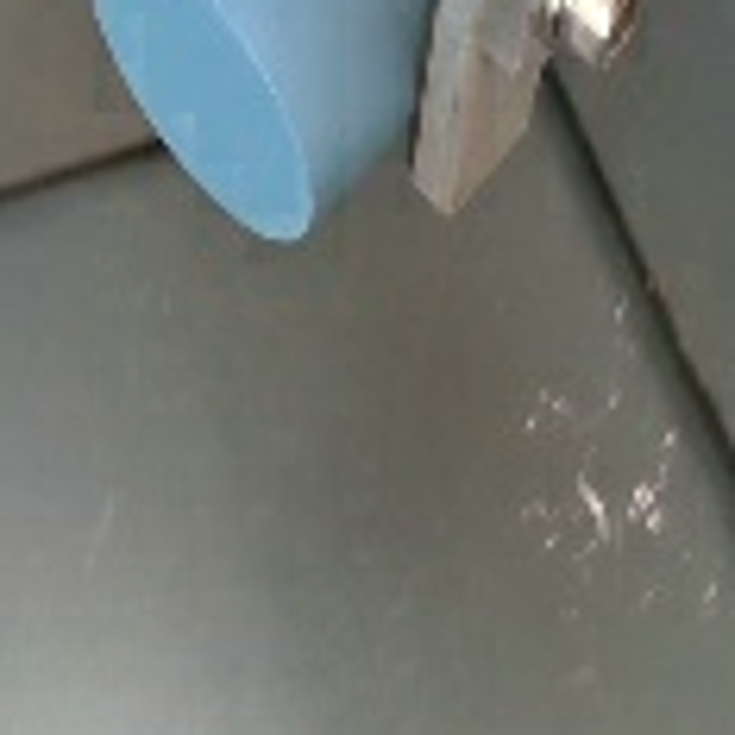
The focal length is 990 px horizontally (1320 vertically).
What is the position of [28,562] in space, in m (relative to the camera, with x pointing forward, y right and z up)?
(0.294, -0.102, -0.044)

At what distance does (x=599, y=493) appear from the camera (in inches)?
12.52

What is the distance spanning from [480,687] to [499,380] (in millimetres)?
75

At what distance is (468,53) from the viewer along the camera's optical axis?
115 millimetres

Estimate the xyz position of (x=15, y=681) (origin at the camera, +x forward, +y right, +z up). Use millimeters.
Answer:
(282, -101, -67)

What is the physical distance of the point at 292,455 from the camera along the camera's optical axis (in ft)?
1.028

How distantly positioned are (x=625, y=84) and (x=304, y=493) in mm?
155

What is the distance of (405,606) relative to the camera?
0.300 metres

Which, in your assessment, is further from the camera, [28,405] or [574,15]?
[28,405]

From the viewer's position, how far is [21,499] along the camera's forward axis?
0.986ft

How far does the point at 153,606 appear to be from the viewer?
0.293 meters

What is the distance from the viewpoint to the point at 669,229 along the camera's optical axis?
334 millimetres

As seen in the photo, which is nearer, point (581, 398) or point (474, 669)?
point (474, 669)

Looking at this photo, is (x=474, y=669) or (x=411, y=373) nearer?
(x=474, y=669)

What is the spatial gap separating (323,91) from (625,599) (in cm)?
22.0

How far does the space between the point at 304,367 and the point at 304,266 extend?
2.9 centimetres

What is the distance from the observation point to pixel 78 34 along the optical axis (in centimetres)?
31.5

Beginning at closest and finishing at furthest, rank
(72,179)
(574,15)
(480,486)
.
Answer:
(574,15) → (480,486) → (72,179)

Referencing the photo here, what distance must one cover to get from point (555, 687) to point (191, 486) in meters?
0.116

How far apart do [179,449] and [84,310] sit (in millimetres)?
50

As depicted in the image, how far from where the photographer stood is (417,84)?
0.421 ft

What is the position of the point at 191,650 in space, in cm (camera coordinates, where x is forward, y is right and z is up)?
(28.9, -5.1, -6.1)

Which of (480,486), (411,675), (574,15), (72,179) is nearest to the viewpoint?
(574,15)
